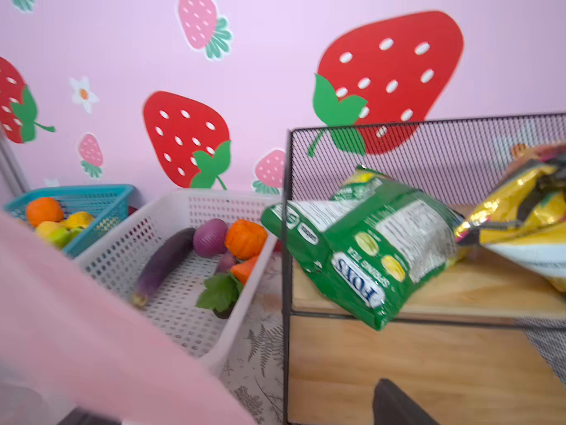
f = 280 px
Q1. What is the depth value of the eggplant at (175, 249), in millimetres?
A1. It's about 506 mm away.

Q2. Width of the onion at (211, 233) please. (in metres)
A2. I'd estimate 0.056 m.

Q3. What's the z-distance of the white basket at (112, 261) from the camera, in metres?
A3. Maybe 0.436 m.

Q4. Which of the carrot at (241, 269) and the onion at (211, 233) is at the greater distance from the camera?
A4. The farther one is the onion.

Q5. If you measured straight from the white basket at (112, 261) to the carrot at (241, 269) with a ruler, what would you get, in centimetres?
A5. Around 20.8 cm, point to point.

